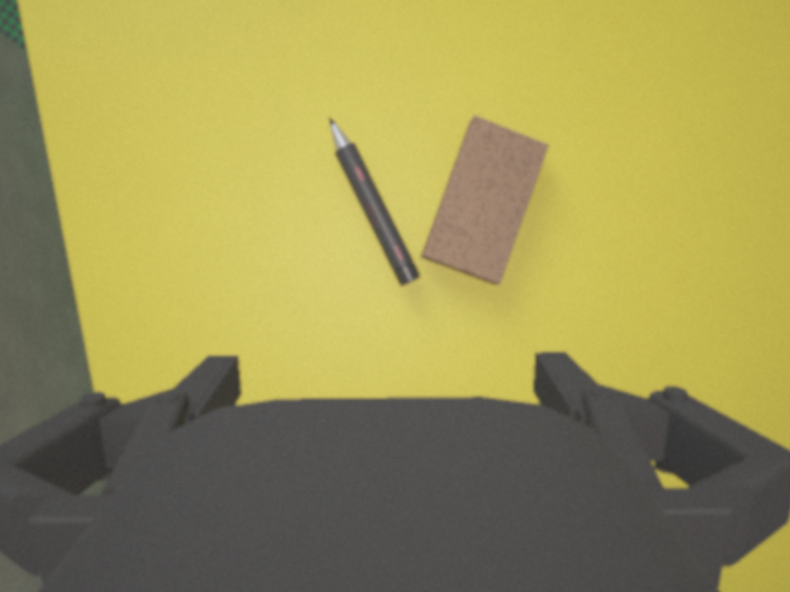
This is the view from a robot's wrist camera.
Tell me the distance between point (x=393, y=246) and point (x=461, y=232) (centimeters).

4.8

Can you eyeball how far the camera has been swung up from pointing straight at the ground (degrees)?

5

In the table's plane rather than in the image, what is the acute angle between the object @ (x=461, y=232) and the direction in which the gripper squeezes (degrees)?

70

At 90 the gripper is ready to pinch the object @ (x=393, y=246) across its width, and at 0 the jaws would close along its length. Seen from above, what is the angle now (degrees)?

64

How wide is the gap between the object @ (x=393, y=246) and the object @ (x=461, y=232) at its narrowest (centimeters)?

0.6

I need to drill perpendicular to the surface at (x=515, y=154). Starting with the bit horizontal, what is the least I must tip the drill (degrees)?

90

